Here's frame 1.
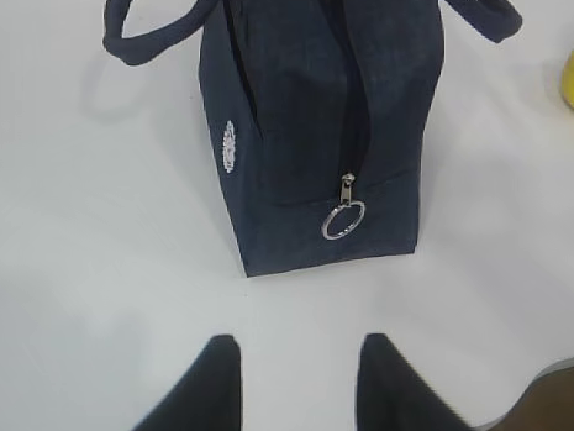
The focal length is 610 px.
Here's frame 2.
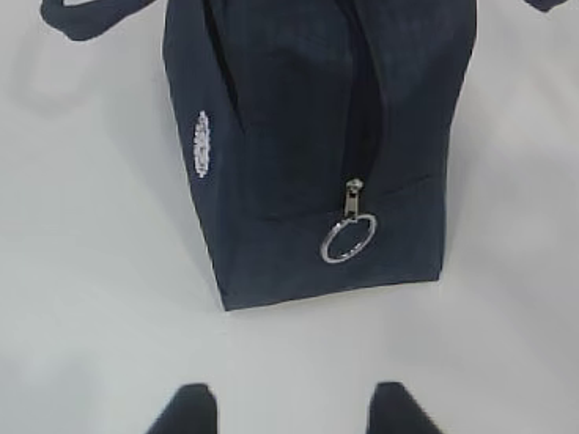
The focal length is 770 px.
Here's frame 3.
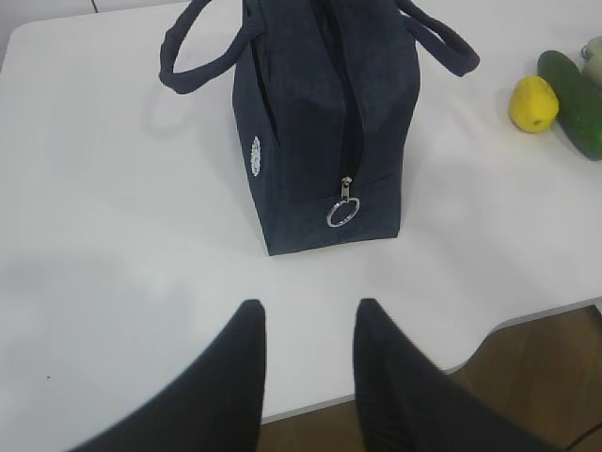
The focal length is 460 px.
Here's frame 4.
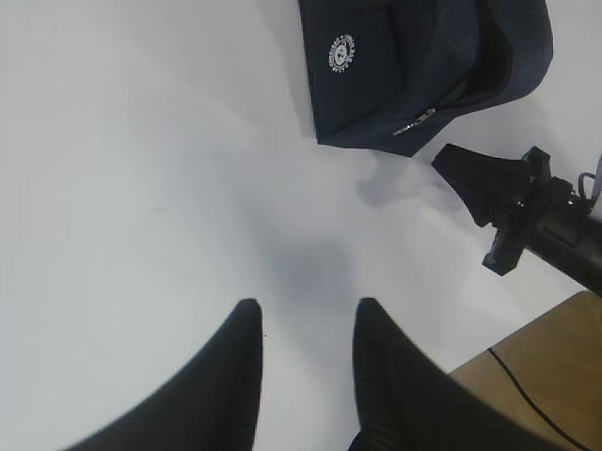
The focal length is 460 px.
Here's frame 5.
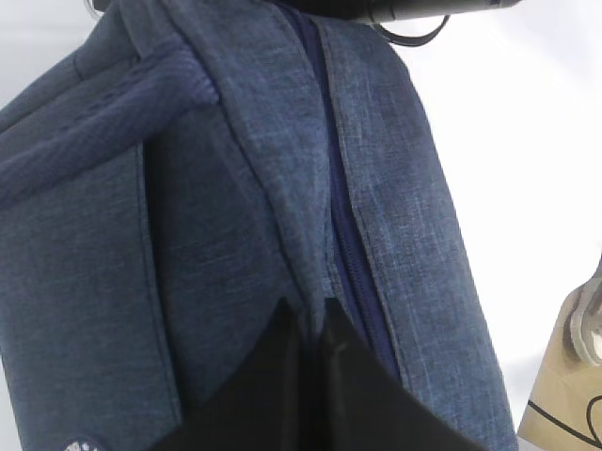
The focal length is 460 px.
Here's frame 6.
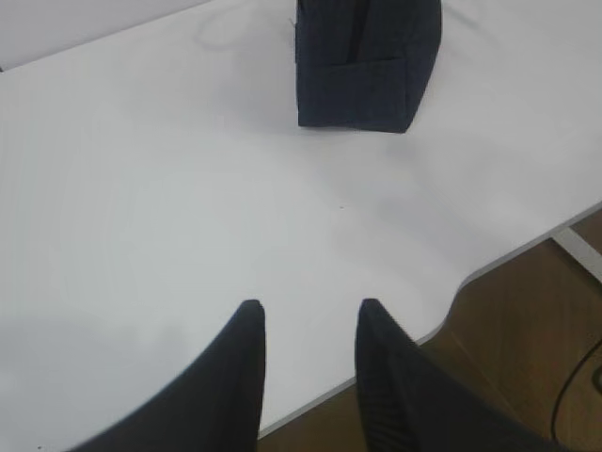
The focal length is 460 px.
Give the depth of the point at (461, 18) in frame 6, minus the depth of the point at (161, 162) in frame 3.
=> 14.8 centimeters.
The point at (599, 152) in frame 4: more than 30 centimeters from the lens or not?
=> Yep.
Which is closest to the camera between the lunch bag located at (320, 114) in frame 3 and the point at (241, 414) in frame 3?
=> The point at (241, 414) in frame 3.
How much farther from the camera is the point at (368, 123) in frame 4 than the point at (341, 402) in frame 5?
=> 30.6 centimeters.
